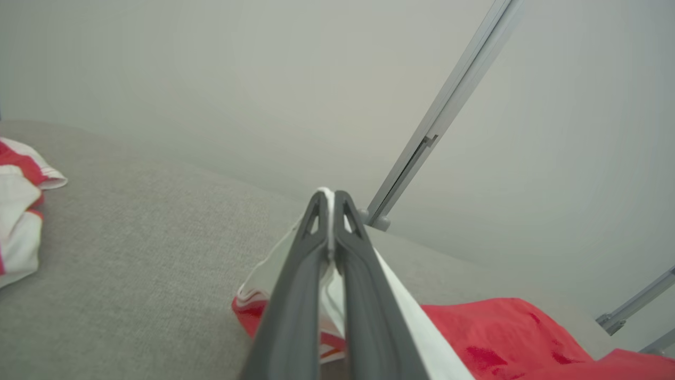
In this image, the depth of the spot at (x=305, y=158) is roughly 659 millimetres.
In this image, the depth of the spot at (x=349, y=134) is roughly 630 millimetres.
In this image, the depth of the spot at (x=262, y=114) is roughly 605 millimetres.
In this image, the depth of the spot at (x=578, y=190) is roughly 704 millimetres.
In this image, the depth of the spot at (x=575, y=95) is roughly 583 millimetres.
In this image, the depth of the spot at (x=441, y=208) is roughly 741 millimetres.
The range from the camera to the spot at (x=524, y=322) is 301 millimetres.
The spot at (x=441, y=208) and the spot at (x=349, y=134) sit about 341 millimetres from each other.
